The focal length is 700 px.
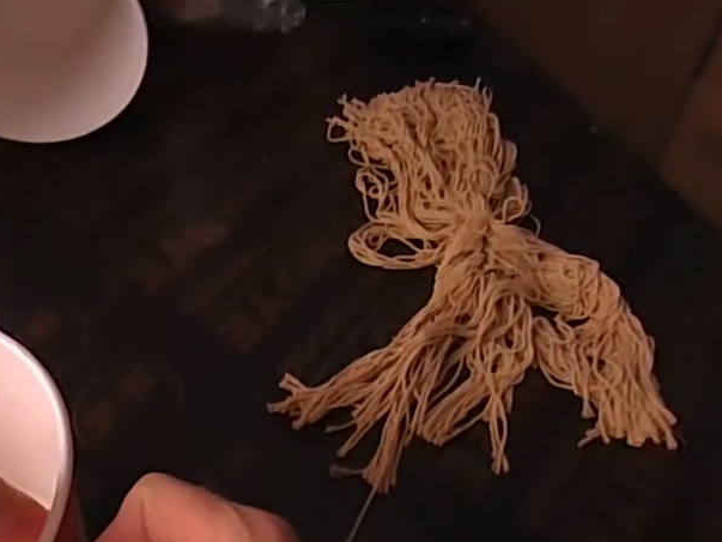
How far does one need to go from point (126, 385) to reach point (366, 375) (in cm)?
14.6

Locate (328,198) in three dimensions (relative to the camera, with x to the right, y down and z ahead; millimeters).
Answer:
(-25, -56, 541)

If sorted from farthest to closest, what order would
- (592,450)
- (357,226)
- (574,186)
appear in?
1. (574,186)
2. (357,226)
3. (592,450)

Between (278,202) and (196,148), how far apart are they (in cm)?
9.8

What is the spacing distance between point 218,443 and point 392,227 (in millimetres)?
208

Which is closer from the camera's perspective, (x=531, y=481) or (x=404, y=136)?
(x=531, y=481)

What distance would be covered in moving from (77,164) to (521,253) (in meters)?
0.35

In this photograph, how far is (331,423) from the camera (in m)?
0.41

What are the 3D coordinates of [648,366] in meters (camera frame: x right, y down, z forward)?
(0.177, 0.059, 0.435)

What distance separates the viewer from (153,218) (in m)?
0.52

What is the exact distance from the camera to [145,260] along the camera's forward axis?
0.49 metres

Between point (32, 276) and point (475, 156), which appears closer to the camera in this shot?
point (32, 276)

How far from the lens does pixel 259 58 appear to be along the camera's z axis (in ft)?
2.20

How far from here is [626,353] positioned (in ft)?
1.44

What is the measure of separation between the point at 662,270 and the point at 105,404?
395mm

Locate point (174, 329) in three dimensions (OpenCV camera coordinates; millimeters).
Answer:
(-122, 38, 453)

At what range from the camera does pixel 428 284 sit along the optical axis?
48.6 cm

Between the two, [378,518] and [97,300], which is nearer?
[378,518]

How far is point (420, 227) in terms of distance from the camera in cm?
51.2

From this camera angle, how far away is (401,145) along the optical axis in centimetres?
56.1

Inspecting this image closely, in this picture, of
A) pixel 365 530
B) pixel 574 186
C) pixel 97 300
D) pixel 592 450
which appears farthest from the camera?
pixel 574 186

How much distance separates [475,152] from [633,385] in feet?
0.69

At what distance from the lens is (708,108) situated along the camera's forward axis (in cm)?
141.6
